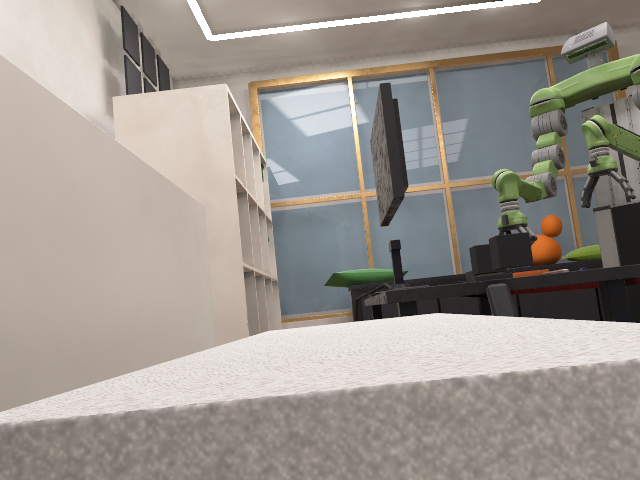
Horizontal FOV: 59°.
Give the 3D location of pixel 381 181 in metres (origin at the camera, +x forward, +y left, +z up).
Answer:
(2.427, -0.263, 0.250)

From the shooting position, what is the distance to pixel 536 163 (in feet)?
7.311

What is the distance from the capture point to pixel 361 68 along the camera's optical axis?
4.969 m

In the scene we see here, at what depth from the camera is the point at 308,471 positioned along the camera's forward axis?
6.97 inches

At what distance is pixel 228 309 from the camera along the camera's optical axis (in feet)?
9.656

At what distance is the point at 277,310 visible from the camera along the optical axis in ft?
14.899

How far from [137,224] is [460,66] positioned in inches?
183.35

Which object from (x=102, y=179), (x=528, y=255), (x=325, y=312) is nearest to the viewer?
(x=102, y=179)

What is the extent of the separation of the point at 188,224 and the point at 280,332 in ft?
1.072

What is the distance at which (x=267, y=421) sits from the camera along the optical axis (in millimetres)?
179

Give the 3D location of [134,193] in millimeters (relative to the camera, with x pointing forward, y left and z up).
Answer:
(776, 253, 64)

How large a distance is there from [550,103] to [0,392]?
2294 millimetres

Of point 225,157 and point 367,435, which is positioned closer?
point 367,435

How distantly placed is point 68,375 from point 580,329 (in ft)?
1.479

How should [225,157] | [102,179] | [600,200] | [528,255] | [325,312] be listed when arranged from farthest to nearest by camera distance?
[325,312] > [225,157] > [600,200] > [528,255] > [102,179]

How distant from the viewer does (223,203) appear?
301.1cm

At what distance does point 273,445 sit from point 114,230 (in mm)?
569

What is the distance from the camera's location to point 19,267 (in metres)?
0.476

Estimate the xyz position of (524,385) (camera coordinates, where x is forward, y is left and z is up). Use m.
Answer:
(0.178, -0.064, -0.046)

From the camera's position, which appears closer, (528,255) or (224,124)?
(528,255)

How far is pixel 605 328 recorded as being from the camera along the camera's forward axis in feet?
0.994

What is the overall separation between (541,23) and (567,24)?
25.3cm

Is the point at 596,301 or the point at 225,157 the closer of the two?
the point at 225,157
